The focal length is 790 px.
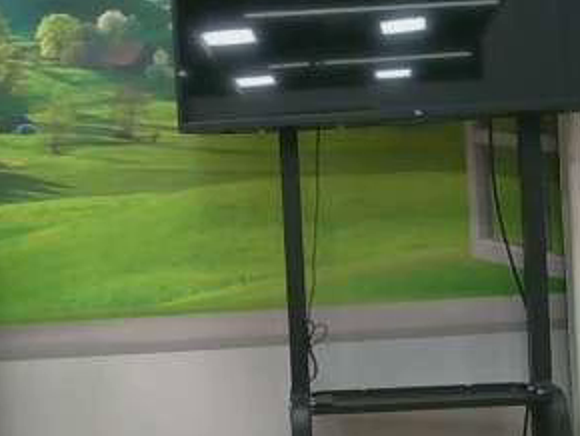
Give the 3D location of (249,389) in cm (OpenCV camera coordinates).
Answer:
(-9.5, 39.5, 176.8)

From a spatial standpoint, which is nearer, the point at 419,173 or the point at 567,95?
the point at 567,95

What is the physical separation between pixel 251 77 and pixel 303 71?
0.337 feet

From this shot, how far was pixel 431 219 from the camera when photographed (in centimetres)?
180.7

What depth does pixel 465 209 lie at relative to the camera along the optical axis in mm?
1809

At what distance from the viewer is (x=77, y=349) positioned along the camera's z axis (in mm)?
1774

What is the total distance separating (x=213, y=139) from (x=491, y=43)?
2.075ft

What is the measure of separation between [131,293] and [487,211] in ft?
2.73

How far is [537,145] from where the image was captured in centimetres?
168.2

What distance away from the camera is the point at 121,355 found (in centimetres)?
177.3

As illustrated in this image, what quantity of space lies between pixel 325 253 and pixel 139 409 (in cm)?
55.9

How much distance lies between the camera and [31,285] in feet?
5.86

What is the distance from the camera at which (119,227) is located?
5.911 ft

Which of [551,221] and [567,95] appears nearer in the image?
[567,95]

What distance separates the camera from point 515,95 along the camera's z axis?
62.18 inches

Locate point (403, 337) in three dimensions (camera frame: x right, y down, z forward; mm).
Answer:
(258, 275, 1782)

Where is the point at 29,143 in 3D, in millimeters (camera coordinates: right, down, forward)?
(-598, -168, 1820)

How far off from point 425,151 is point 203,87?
540 mm

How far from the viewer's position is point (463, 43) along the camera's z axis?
1591mm

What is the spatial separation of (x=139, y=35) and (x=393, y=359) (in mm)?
939

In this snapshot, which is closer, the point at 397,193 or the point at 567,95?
the point at 567,95
